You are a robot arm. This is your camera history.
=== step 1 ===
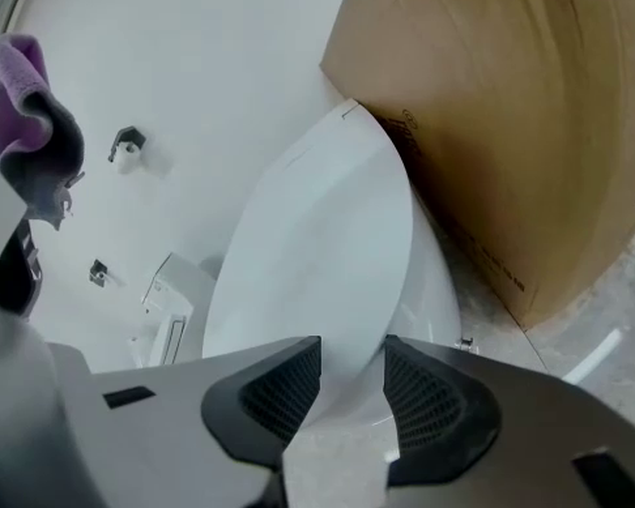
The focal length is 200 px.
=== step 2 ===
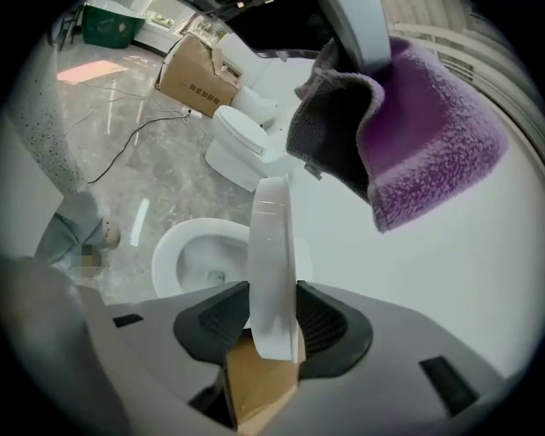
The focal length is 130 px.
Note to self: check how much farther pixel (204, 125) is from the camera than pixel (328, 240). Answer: roughly 24.6 cm
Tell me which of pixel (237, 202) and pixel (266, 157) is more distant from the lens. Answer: pixel (237, 202)
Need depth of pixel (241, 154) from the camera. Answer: roughly 89.9 cm
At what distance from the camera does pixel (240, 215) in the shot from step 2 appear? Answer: roughly 110.5 cm
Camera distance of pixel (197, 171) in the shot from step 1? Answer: roughly 81.1 cm
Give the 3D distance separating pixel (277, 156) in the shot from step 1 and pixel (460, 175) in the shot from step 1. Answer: roughly 75.0 cm
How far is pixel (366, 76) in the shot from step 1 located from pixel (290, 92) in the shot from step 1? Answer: roughly 51.7 cm
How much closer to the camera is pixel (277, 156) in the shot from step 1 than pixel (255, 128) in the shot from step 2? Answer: 12.9 cm
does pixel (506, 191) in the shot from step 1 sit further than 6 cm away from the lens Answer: yes
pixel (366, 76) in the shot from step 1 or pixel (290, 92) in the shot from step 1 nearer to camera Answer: pixel (366, 76) in the shot from step 1
